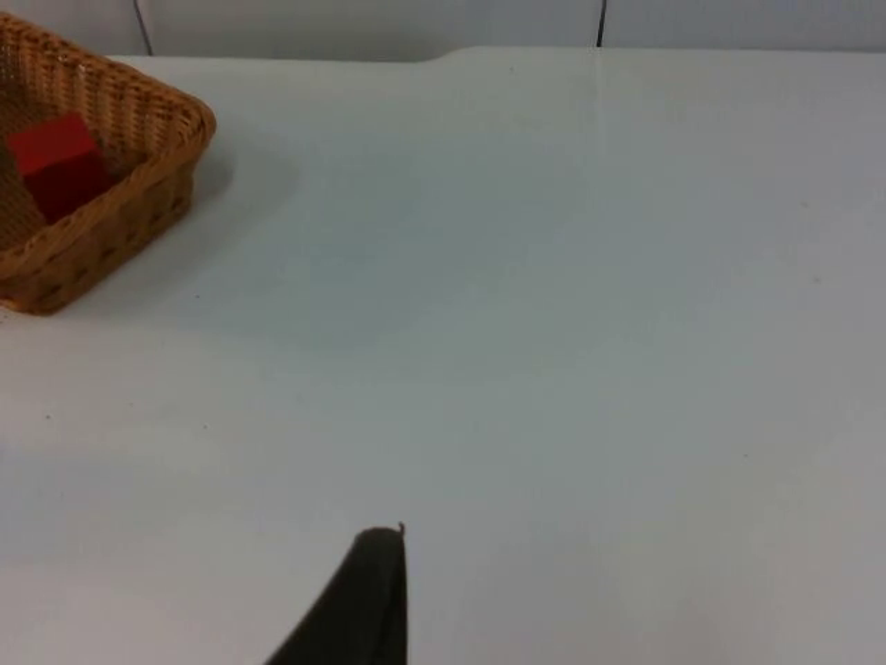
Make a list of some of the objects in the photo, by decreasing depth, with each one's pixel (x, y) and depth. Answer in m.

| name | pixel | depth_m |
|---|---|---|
| brown wicker basket | [152, 135] | 0.598 |
| red block | [62, 168] | 0.538 |

